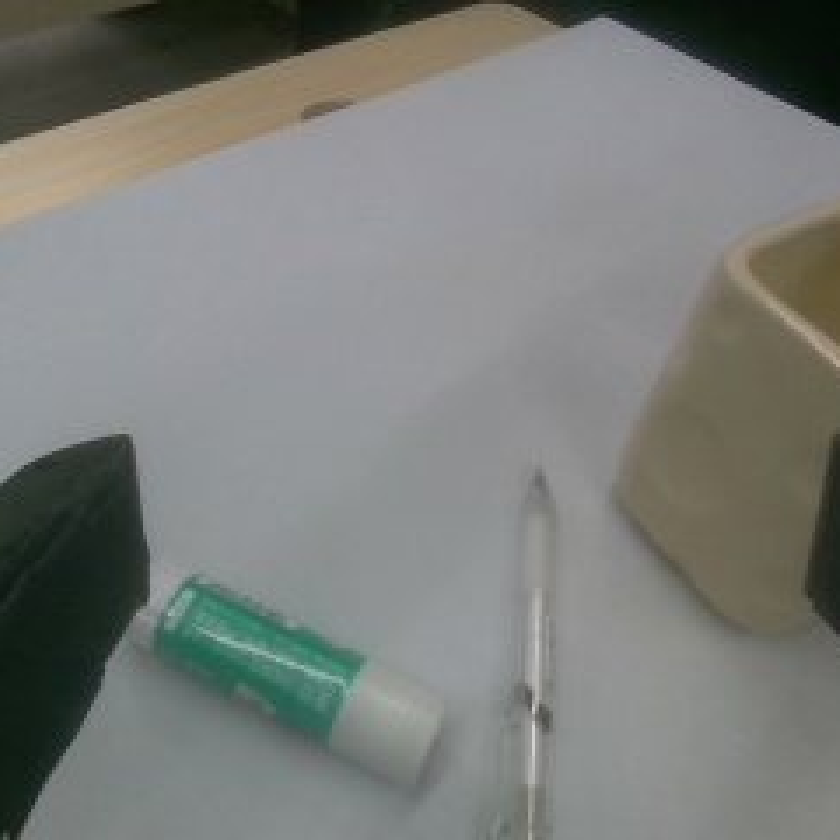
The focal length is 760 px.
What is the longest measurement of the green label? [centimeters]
around 5.4 cm
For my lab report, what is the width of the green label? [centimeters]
around 2.4 cm
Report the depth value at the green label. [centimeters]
around 20.7 cm
